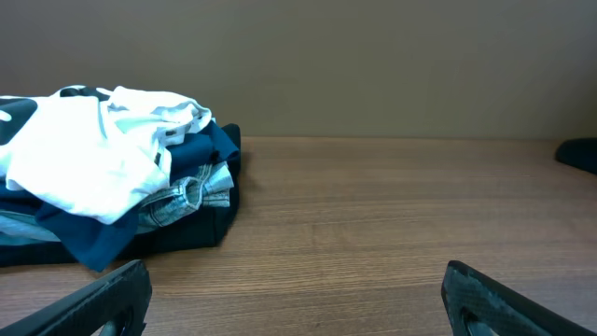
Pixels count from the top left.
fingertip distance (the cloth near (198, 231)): 26.5 cm
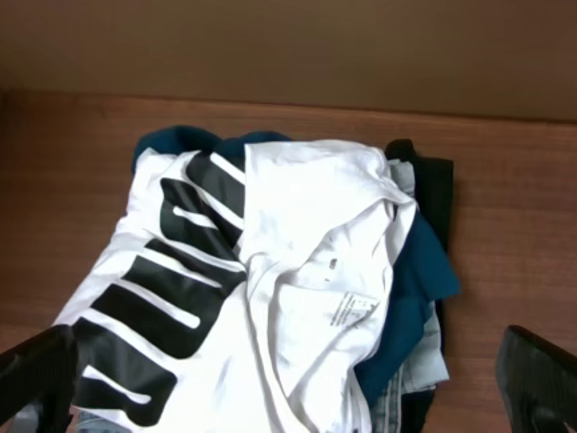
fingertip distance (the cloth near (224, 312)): 18.1 cm
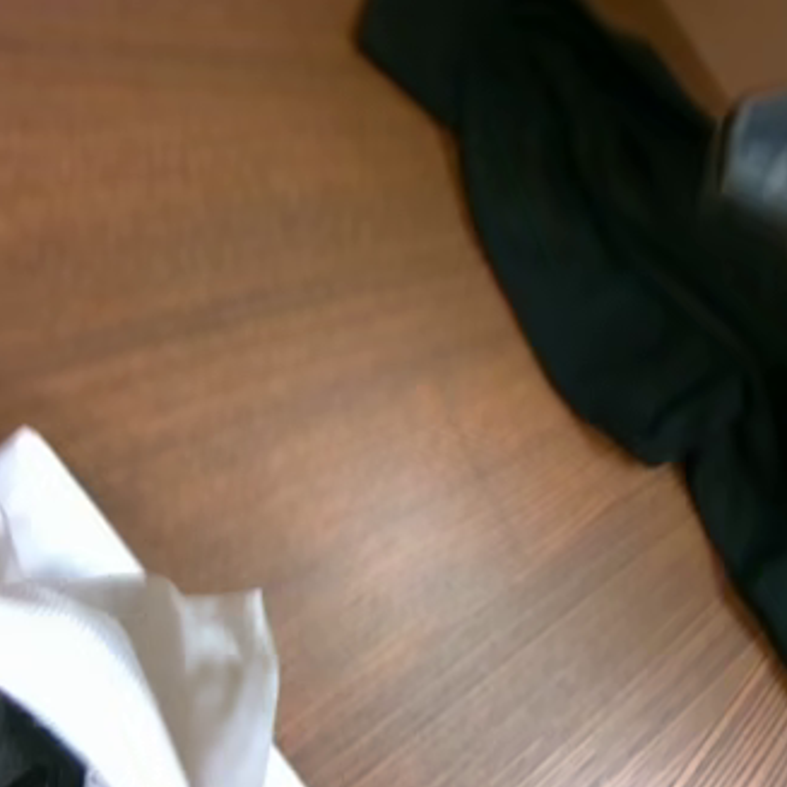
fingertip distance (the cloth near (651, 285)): 40.1 cm
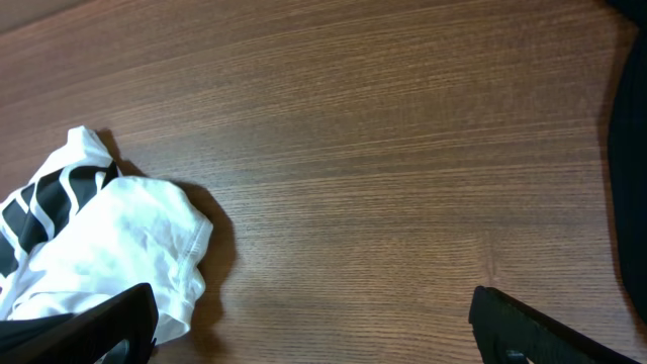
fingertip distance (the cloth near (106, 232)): 23.4 cm
